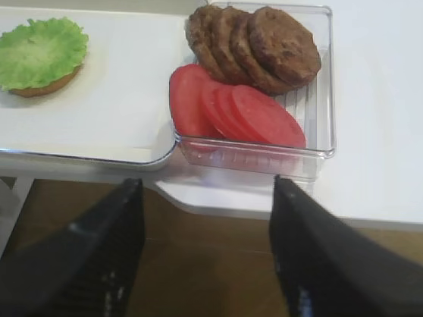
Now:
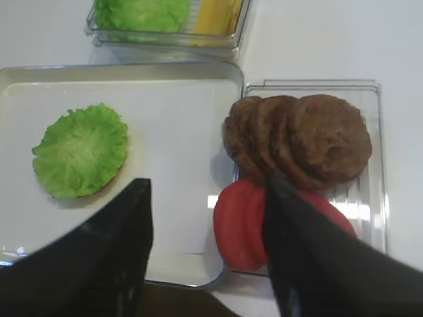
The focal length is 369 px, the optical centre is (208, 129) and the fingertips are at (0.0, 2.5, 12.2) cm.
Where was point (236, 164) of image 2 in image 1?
[195, 56]
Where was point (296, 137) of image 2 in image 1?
[255, 32]
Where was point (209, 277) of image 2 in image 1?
[159, 154]
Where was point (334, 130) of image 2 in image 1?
[289, 39]
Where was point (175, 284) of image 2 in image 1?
[121, 161]
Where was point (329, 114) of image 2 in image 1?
[285, 26]
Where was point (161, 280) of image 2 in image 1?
[106, 157]
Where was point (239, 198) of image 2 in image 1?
[196, 78]
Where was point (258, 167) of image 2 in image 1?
[217, 62]
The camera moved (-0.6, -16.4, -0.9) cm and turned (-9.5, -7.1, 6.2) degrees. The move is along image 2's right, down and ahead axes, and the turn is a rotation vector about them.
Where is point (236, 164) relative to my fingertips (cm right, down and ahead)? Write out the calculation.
In image 1: (195, 56)
Lens distortion: small
Corrected for the turn = (195, 56) rotated by (9.5, 7.1, -6.2) degrees = (230, -11)
Shift in y = -11 - 164 = -175 px
Pixels from centre = -11 - 129 = -140 px
Depth = (focal length * move down - pixels from centre * move ahead) / shift = (369 * (-16.4) - (-140) * (-0.9)) / (-175) = (-6051.6 - 126) / (-175) = -6177.6 / (-175) = 35.3 cm
Right of the camera = (x - centre x) * depth / focal length = (236 - 208) * 35.3 / 369 = 2.7 cm
Down from the camera = (y - centre y) * depth / focal length = (164 - 129) * 35.3 / 369 = 3.3 cm
Offset = (right, down, depth) - fingertips = (2.7, 3.3, 35.3) - (0.0, 2.5, 12.2) = (2.7, 0.8, 23.1) cm
Between the fingers? no
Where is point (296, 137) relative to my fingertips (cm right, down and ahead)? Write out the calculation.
In image 1: (255, 32)
Lens distortion: small
Corrected for the turn = (255, 32) rotated by (9.5, 7.1, -6.2) degrees = (292, -48)
Shift in y = -48 - 137 = -185 px
Pixels from centre = -48 - 129 = -177 px
Depth = (focal length * move down - pixels from centre * move ahead) / shift = (369 * (-16.4) - (-177) * (-0.9)) / (-185) = (-6051.6 - 159.3) / (-185) = -6210.9 / (-185) = 33.6 cm
Right of the camera = (x - centre x) * depth / focal length = (296 - 208) * 33.6 / 369 = 8.0 cm
Down from the camera = (y - centre y) * depth / focal length = (137 - 129) * 33.6 / 369 = 0.7 cm
Offset = (right, down, depth) - fingertips = (8.0, 0.7, 33.6) - (0.0, 2.5, 12.2) = (8.0, -1.8, 21.4) cm
Between the fingers? no
